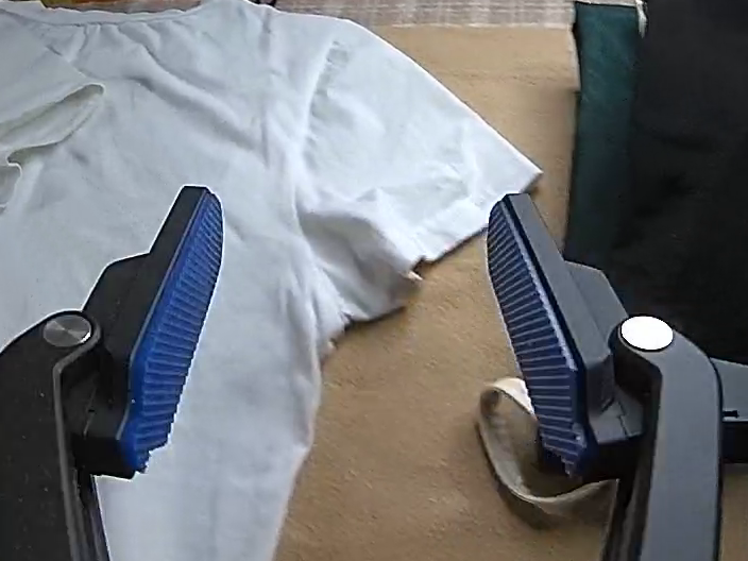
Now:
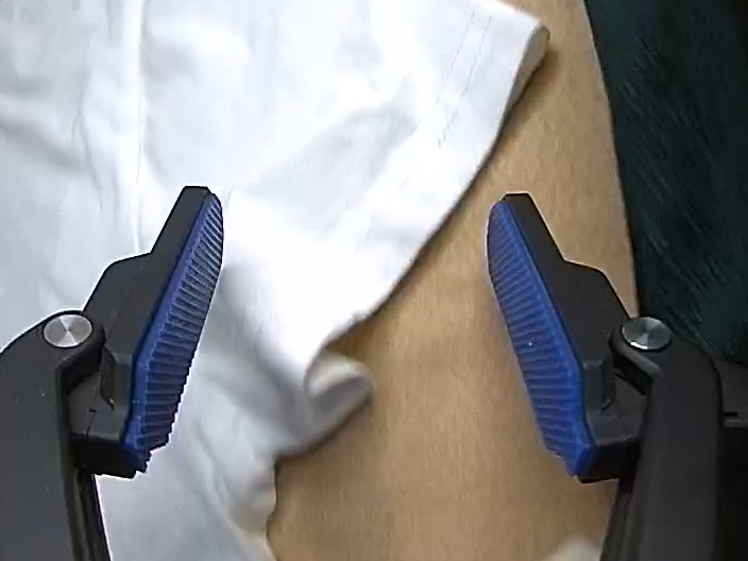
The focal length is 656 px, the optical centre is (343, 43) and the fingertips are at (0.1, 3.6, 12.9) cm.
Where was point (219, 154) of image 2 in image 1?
[354, 174]
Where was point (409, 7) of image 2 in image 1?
[481, 144]
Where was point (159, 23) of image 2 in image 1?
[334, 93]
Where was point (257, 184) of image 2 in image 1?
[386, 189]
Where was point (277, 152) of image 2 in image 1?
[397, 182]
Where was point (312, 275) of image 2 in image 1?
[403, 239]
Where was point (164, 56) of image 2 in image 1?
[331, 111]
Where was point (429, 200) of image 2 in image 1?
[466, 225]
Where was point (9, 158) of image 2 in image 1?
[170, 117]
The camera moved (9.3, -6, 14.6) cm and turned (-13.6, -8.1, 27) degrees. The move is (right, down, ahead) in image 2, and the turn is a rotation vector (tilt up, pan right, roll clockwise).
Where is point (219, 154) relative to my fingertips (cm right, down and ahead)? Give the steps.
In image 1: (354, 174)
Lens distortion: small
Without the rotation = (354, 174) rotated by (13.6, 8.1, -27) degrees = (466, -18)
Shift in x = 466 - 219 = 247 px
Pixels from centre = 466 - 343 = 123 px
Depth = (focal length * move right - pixels from centre * move ahead) / shift = (656 * 9.3 - 123 * 14.6) / 247 = (6100.8 - 1795.8) / 247 = 4305 / 247 = 17.4 cm
Right of the camera = (x - centre x) * depth / focal length = (219 - 343) * 17.4 / 656 = -3.3 cm
Down from the camera = (y - centre y) * depth / focal length = (154 - 43) * 17.4 / 656 = 2.9 cm
Offset = (right, down, depth) - fingertips = (-3.3, 2.9, 17.4) - (0.1, 3.6, 12.9) = (-3.4, -0.7, 4.5) cm
Between the fingers? no
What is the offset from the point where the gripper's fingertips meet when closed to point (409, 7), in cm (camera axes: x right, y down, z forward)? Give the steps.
In image 1: (481, 144)
Lens distortion: small
Without the rotation = (481, 144) rotated by (13.6, 8.1, -27) degrees = (575, -106)
Shift in x = 575 - 409 = 166 px
Pixels from centre = 575 - 343 = 232 px
Depth = (focal length * move right - pixels from centre * move ahead) / shift = (656 * 9.3 - 232 * 14.6) / 166 = (6100.8 - 3387.2) / 166 = 2713.6 / 166 = 16.3 cm
Right of the camera = (x - centre x) * depth / focal length = (409 - 343) * 16.3 / 656 = 1.6 cm
Down from the camera = (y - centre y) * depth / focal length = (7 - 43) * 16.3 / 656 = -0.9 cm
Offset = (right, down, depth) - fingertips = (1.6, -0.9, 16.3) - (0.1, 3.6, 12.9) = (1.5, -4.5, 3.4) cm
Between the fingers? no
